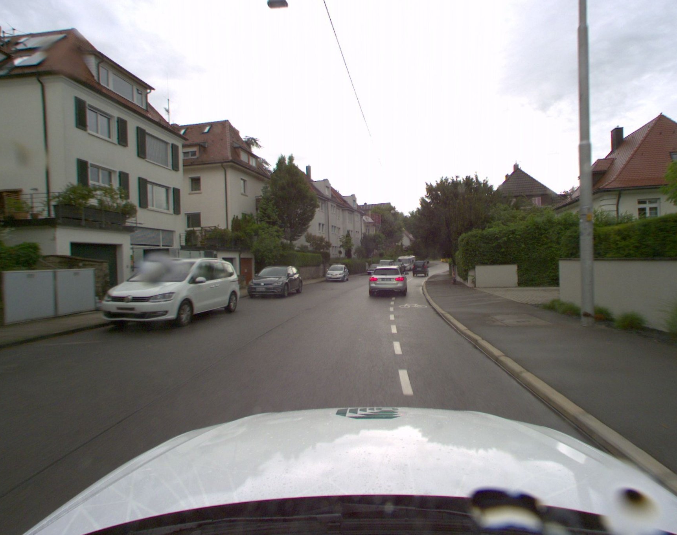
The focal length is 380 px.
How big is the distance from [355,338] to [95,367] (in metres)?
4.28

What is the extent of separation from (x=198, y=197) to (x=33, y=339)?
26.9m

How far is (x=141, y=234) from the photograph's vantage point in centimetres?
2325

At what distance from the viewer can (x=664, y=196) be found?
21926 millimetres

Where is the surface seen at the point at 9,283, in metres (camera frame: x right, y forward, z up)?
(-7.74, 9.56, -0.35)

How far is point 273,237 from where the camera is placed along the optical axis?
3048 cm

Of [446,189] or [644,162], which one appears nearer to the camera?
[644,162]

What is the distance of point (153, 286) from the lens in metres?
9.14

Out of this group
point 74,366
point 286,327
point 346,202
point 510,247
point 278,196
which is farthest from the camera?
point 346,202

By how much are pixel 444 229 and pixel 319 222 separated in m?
23.1

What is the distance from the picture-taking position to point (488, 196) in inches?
1151

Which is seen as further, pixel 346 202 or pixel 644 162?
pixel 346 202

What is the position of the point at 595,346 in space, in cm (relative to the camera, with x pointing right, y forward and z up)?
(410, 582, -123)

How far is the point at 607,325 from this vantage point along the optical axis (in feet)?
24.4

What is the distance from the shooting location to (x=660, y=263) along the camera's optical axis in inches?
272

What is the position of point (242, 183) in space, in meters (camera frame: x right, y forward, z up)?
(-8.60, 35.27, 7.57)

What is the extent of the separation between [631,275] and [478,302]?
543cm

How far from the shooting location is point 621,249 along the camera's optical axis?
28.9 feet

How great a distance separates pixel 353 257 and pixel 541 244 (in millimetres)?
33221

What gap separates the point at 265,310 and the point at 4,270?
6.31 meters

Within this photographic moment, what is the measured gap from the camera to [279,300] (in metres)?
15.8

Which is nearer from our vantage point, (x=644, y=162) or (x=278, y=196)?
(x=644, y=162)

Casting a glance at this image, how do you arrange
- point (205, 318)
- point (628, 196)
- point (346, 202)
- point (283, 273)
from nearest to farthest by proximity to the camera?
1. point (205, 318)
2. point (283, 273)
3. point (628, 196)
4. point (346, 202)
